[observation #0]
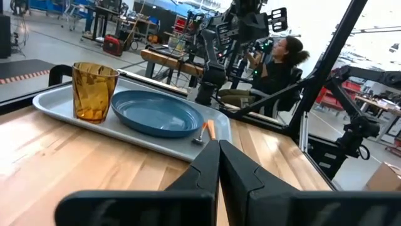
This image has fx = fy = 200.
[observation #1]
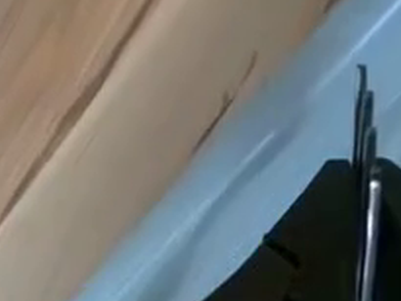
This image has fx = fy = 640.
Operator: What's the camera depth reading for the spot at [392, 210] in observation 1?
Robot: 82 millimetres
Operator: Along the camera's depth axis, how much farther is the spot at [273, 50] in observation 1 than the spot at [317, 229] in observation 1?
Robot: 77 millimetres
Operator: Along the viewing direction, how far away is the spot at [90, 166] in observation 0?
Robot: 329 millimetres
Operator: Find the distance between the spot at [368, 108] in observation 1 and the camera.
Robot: 135 millimetres
